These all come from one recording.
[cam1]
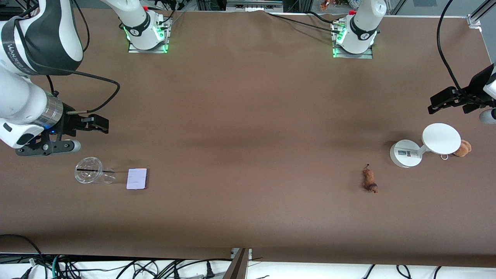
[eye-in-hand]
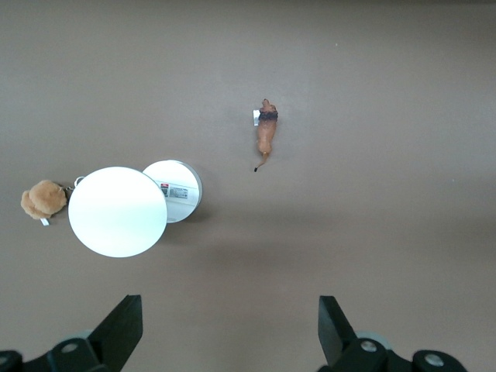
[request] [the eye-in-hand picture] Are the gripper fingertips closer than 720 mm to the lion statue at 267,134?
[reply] Yes.
